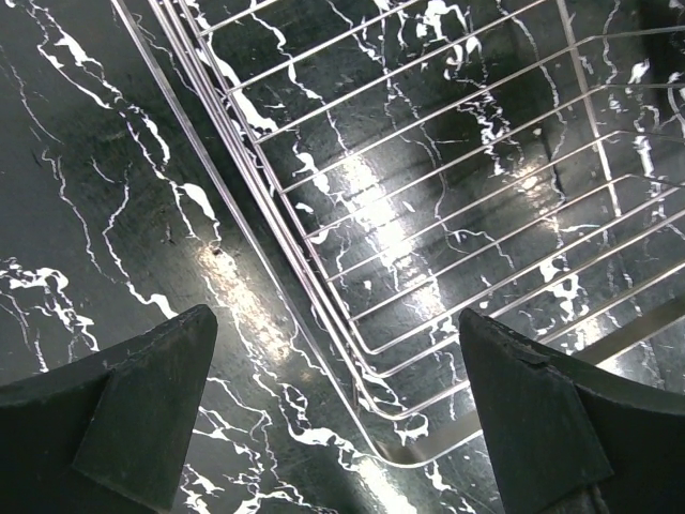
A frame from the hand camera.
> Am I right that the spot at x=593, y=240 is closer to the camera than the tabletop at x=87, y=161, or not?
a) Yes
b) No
b) No
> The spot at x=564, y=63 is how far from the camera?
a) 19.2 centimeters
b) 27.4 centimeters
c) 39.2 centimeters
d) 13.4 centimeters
b) 27.4 centimeters
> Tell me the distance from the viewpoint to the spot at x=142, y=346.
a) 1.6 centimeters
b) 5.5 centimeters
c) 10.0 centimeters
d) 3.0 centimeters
c) 10.0 centimeters
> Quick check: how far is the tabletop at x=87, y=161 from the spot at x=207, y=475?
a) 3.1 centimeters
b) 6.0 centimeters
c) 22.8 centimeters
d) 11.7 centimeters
c) 22.8 centimeters
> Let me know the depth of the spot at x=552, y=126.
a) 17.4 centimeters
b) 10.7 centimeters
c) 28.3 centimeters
c) 28.3 centimeters
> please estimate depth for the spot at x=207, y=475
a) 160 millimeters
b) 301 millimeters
b) 301 millimeters
